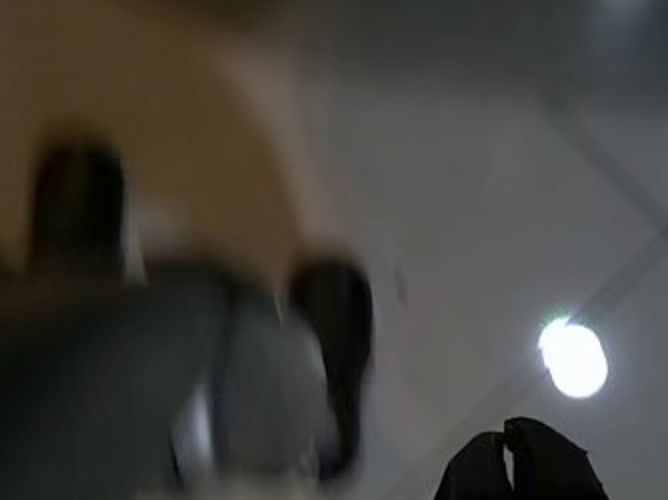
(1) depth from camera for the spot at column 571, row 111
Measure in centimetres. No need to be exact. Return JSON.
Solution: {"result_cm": 58}
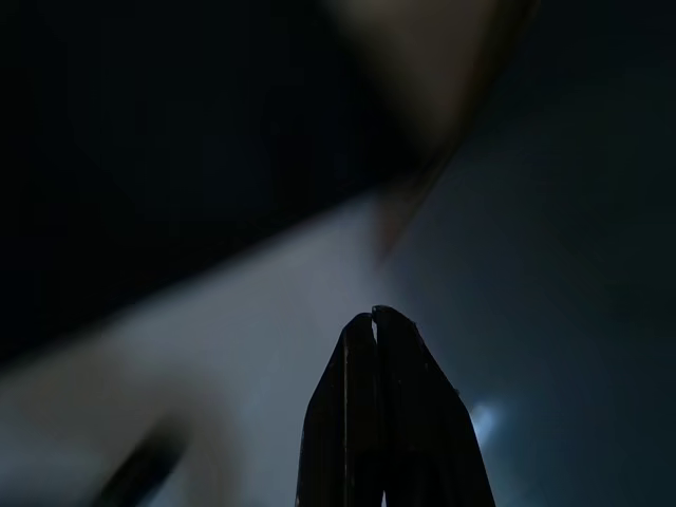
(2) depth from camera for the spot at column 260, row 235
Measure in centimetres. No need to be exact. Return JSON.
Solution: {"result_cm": 83}
